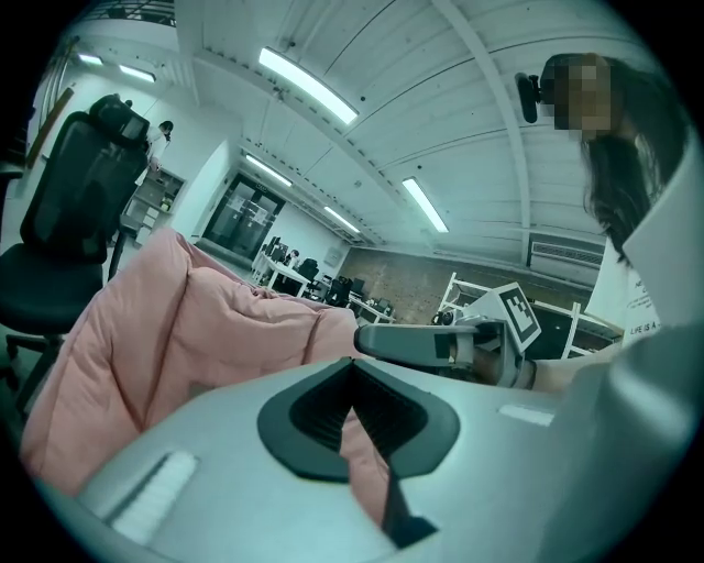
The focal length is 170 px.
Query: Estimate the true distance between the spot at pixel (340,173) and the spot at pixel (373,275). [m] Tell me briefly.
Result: Close to 3.0 meters.
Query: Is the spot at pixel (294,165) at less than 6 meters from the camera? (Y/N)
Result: Y.
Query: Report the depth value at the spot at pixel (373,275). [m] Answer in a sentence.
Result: The camera is 5.0 meters from the spot at pixel (373,275).
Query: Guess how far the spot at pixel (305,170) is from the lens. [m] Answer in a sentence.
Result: That's 3.5 meters.
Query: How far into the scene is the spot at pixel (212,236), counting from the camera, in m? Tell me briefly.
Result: Looks like 4.0 meters.
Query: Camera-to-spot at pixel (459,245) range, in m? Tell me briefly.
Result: Estimated at 3.5 meters.
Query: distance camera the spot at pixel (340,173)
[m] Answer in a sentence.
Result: Its depth is about 3.1 meters.
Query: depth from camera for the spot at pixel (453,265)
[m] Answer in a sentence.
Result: The camera is 3.6 meters from the spot at pixel (453,265).
